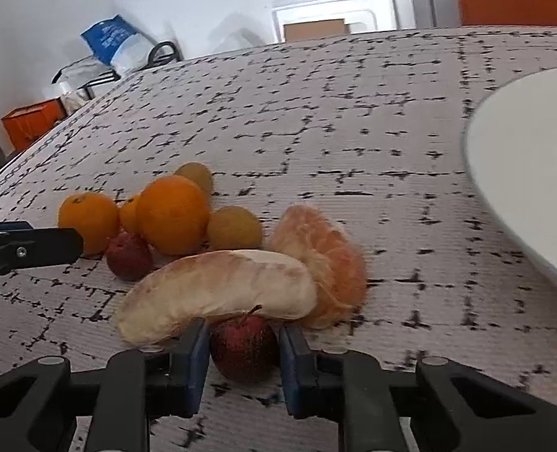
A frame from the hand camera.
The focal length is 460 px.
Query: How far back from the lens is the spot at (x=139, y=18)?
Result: Approximately 183.6 cm.
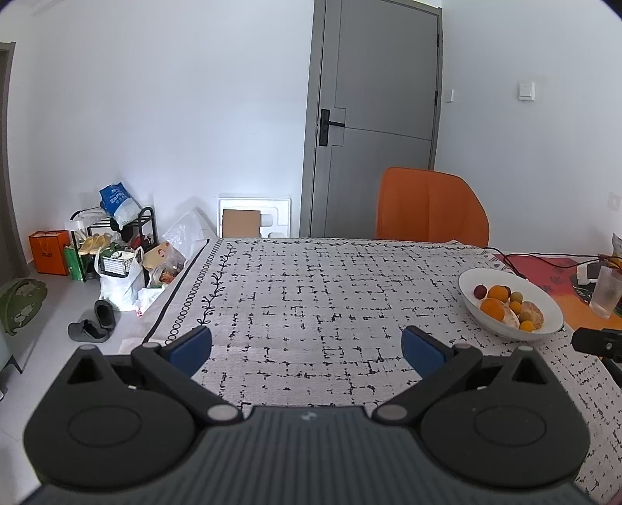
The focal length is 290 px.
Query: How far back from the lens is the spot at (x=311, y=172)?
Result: Approximately 174.9 cm.
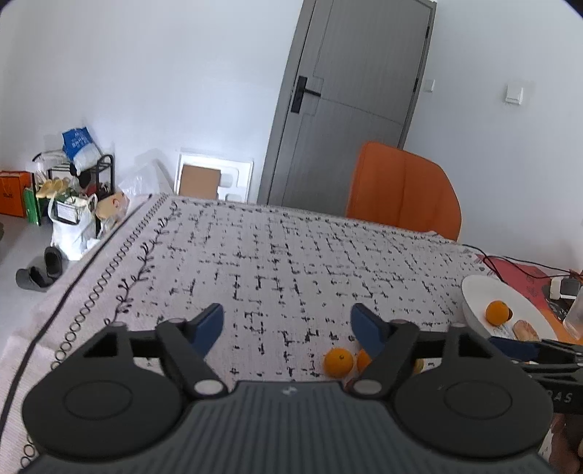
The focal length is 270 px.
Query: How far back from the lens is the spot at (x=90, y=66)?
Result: Approximately 108.8 cm.
